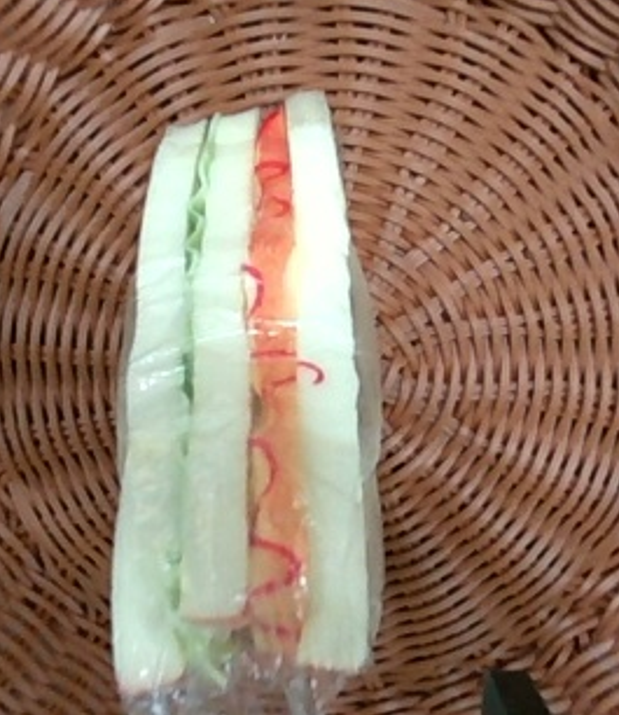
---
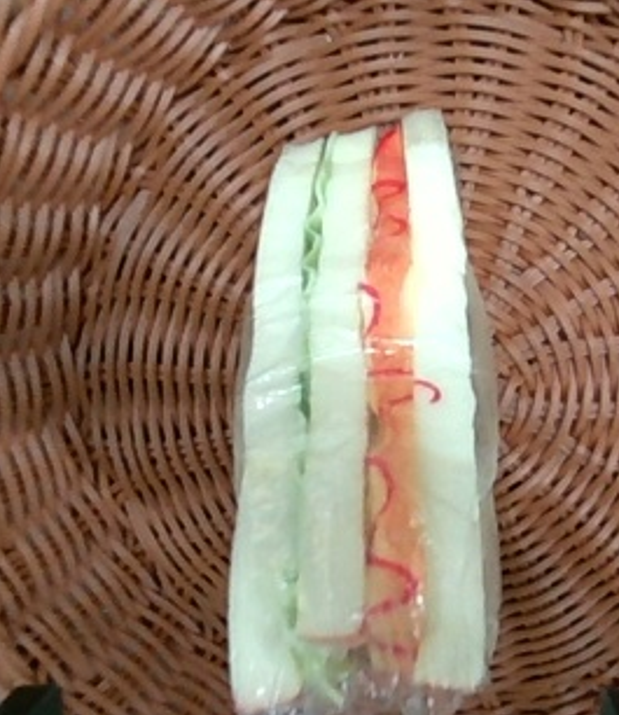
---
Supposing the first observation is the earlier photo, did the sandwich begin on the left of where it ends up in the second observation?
yes
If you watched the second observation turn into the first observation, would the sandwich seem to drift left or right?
left
